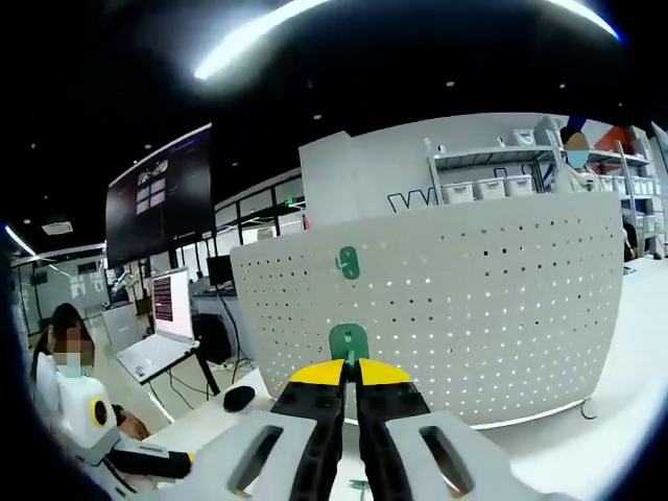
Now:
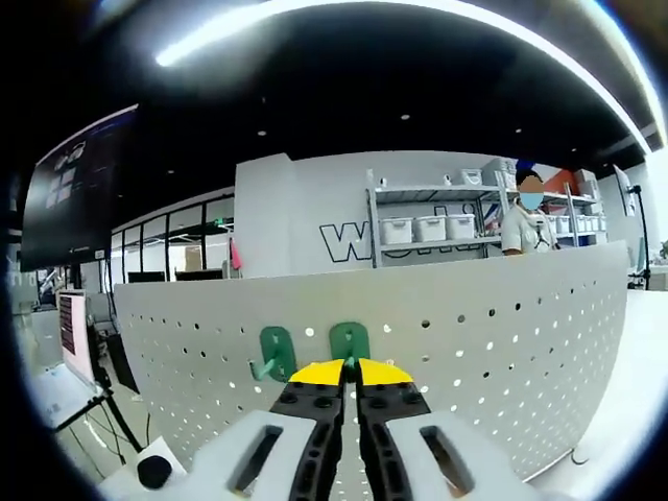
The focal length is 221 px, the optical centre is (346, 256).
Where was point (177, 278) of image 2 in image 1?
hidden
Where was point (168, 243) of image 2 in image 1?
[241, 228]
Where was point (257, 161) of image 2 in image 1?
[318, 142]
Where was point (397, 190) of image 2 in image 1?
[455, 156]
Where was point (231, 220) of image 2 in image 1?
[301, 199]
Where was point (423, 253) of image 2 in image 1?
hidden
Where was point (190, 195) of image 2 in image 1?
[257, 182]
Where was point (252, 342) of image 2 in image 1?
[335, 256]
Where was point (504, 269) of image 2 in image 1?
[466, 208]
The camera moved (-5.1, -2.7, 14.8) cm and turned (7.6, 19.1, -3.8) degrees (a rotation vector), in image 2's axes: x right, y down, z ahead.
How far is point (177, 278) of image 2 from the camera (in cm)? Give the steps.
Match in image 1: hidden, so can't triangulate
Depth ~ 307.1 cm
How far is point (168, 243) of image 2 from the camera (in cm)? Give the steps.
Match in image 1: (241, 228)
Lens distortion: too large to triangulate
Depth ~ 339.2 cm
